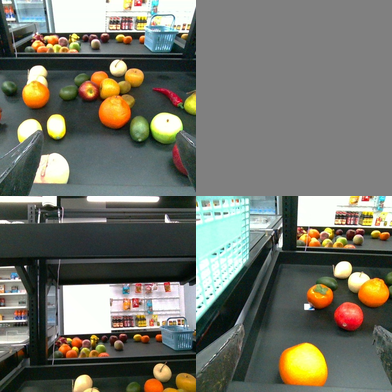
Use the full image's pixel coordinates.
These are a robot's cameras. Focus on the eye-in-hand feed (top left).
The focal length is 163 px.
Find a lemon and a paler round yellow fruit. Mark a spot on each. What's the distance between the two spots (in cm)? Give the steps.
Lemon: at (56, 125), depth ≈ 48.4 cm
Paler round yellow fruit: at (28, 130), depth ≈ 45.2 cm
Gap in the image plane ≈ 7.3 cm
Depth gap = 48.4 - 45.2 = 3.2 cm
Straight-line distance = sqrt(gap in the image plane^2 + depth gap^2) = sqrt(7.3^2 + 3.2^2) = 8.0 cm
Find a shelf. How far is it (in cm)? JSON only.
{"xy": [128, 163], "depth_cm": 42.4}
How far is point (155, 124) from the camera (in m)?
0.47
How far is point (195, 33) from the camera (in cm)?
88.7
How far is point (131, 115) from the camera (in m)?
0.59
